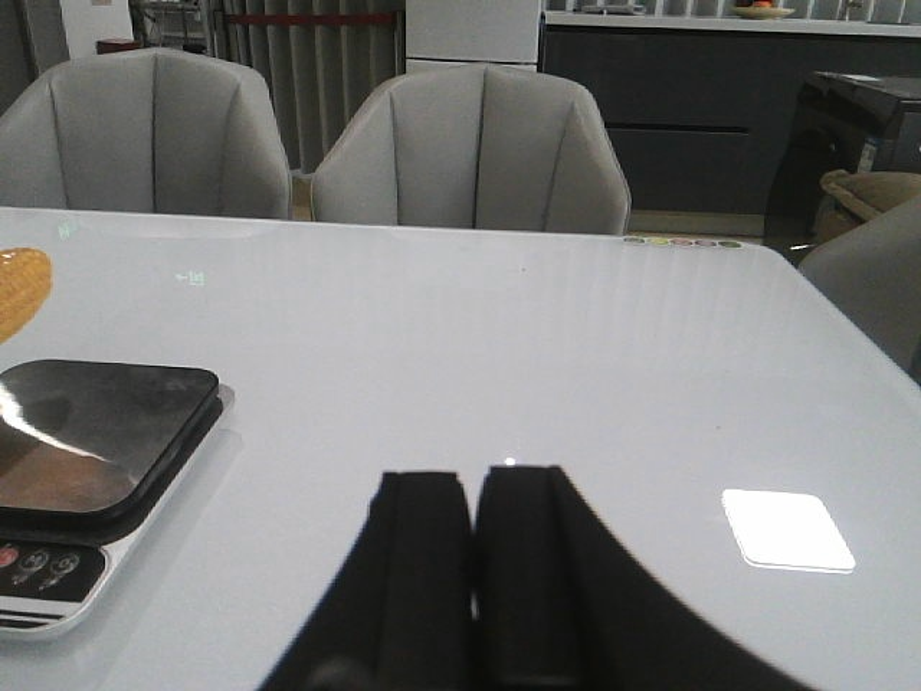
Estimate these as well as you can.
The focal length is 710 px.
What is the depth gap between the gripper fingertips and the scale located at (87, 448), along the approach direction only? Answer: 231 millimetres
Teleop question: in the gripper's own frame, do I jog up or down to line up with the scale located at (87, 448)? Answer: down
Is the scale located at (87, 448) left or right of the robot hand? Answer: left
